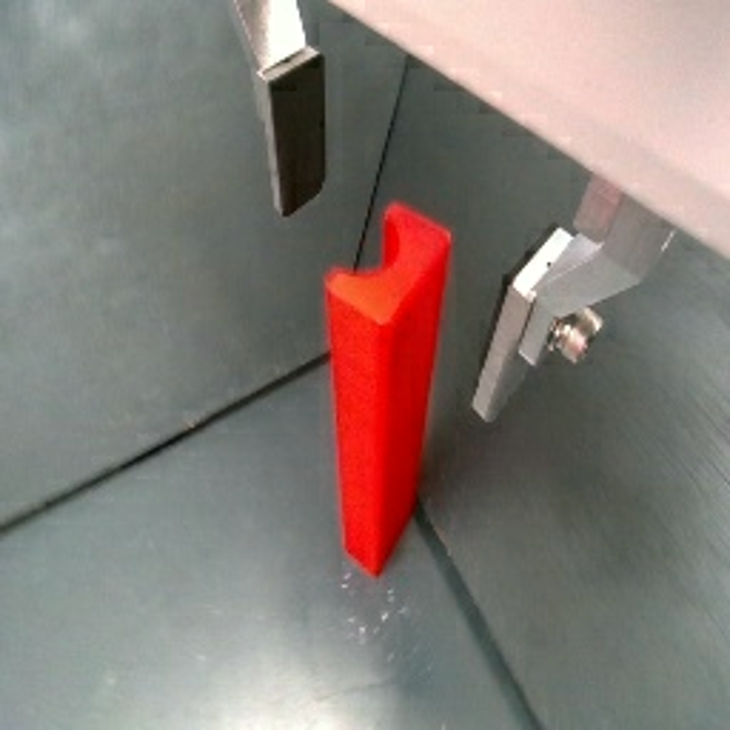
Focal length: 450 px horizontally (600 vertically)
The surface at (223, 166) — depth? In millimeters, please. 276
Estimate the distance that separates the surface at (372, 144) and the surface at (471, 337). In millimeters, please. 130
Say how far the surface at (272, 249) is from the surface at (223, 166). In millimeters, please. 47
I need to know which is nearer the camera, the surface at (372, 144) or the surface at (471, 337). surface at (471, 337)
